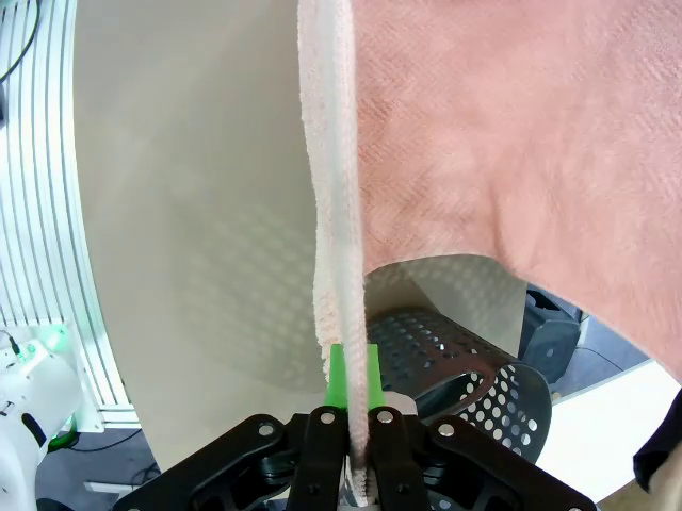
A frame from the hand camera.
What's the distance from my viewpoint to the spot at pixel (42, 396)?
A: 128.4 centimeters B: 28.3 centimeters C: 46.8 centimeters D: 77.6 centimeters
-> C
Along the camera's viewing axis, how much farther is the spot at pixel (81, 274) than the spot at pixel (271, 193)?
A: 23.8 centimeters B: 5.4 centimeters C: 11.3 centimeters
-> C
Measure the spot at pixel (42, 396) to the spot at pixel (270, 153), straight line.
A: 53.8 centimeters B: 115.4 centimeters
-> A
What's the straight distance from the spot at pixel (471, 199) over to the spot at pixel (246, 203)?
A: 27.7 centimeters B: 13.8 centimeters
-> A
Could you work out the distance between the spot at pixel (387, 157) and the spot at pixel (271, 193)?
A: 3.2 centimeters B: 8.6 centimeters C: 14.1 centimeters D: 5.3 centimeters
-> C
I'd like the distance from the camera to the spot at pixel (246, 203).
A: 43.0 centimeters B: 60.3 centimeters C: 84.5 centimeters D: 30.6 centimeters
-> A
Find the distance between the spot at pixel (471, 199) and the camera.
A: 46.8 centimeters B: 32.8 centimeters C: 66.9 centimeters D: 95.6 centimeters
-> A
